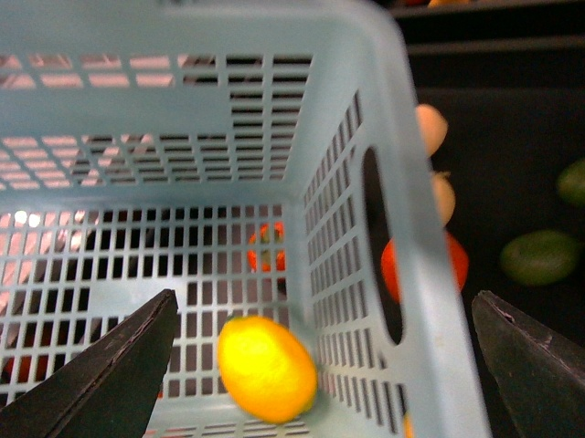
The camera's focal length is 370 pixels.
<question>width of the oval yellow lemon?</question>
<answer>approx. 8.9 cm</answer>
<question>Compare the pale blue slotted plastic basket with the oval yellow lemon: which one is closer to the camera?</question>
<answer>the pale blue slotted plastic basket</answer>
